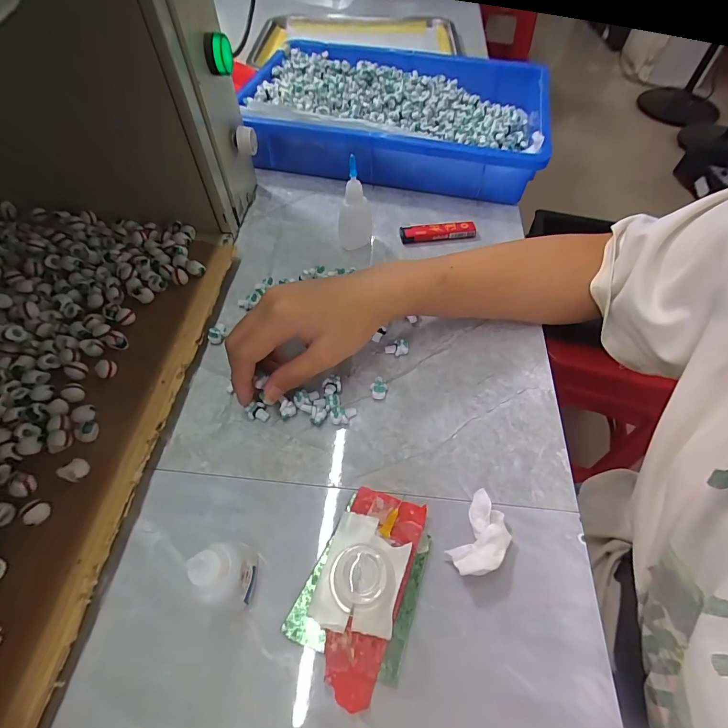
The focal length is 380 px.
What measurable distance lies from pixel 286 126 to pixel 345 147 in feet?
0.224

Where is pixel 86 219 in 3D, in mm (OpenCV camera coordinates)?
(-272, -141, 373)

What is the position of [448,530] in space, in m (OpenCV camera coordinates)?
(0.054, 0.107, 0.245)

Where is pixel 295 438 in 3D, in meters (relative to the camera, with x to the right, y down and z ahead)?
(-0.050, 0.055, 0.281)

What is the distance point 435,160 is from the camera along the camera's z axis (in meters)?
0.407

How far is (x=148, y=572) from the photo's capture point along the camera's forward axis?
0.767 feet

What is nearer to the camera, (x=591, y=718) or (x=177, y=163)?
(x=591, y=718)

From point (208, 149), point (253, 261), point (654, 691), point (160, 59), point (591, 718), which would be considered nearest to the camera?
point (591, 718)

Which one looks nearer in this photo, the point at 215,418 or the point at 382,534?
the point at 382,534

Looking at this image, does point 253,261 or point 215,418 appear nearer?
point 215,418

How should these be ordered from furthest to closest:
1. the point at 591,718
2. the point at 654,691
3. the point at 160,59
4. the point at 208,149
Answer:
the point at 208,149
the point at 160,59
the point at 654,691
the point at 591,718

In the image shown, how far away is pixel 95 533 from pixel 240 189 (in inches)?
13.34

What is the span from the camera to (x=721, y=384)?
0.222 meters

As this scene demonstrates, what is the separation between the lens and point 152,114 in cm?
30.3

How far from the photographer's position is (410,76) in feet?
1.747

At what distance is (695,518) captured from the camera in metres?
0.216

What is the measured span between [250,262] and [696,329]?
37.0cm

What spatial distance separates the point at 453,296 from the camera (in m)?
0.293

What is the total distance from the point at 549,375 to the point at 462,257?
0.120 meters

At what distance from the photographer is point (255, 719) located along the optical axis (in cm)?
19.6

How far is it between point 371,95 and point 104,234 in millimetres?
382

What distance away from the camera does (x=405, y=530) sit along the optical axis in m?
0.242

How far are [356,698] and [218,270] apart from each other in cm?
33.2
